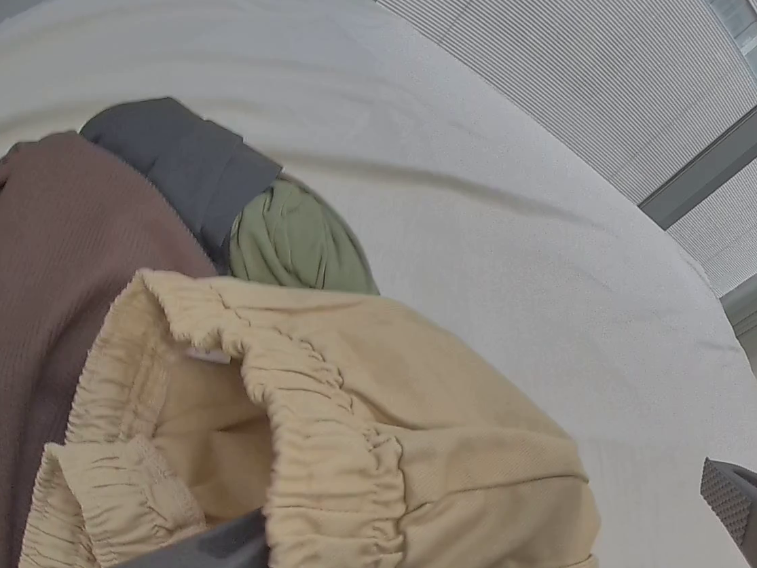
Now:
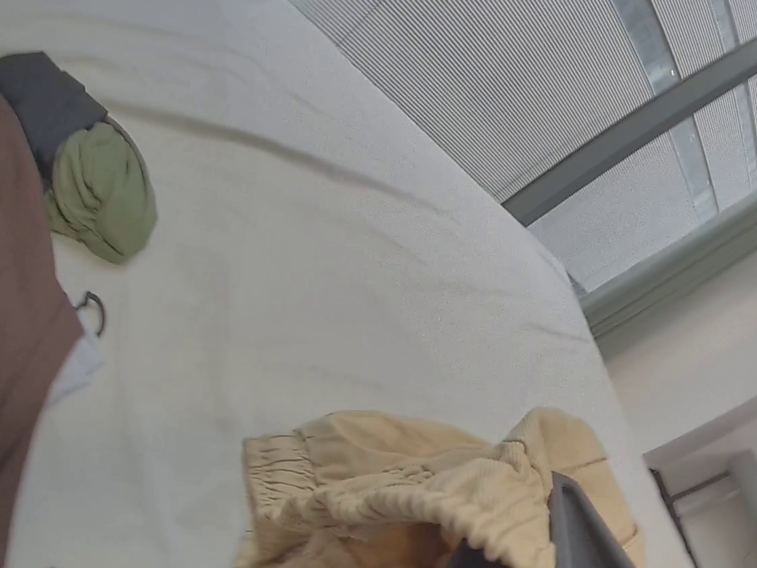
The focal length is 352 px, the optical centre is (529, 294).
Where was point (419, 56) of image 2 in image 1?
[546, 67]
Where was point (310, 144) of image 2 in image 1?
[489, 177]
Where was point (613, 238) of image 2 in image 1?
[750, 236]
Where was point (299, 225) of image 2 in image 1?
[511, 273]
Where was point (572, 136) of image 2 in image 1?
[705, 133]
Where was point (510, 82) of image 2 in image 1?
[640, 83]
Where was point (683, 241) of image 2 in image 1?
out of view
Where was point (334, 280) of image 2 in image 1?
[556, 331]
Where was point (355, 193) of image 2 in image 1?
[541, 226]
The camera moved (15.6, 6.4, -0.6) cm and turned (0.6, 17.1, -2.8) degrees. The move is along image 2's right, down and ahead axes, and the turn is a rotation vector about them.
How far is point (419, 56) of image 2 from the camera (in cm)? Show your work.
In image 1: (546, 67)
Lens distortion: too large to triangulate
Depth ≈ 101.4 cm
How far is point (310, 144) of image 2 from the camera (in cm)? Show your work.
In image 1: (489, 177)
Lens distortion: too large to triangulate
Depth ≈ 50.3 cm
